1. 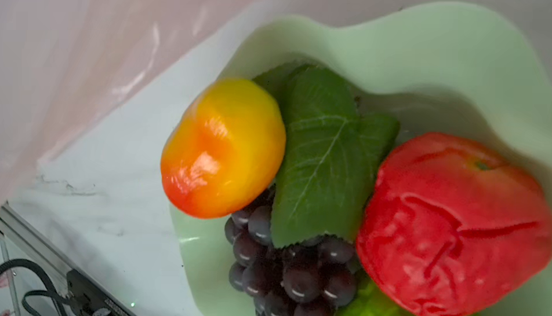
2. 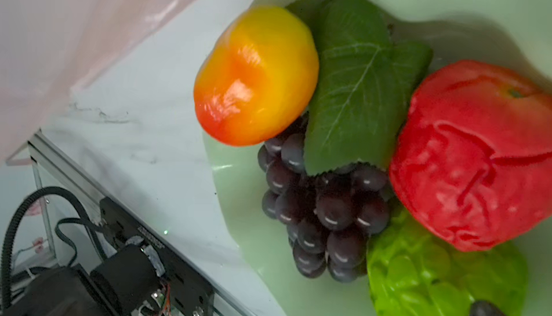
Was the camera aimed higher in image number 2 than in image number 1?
No
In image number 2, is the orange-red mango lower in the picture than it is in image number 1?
No
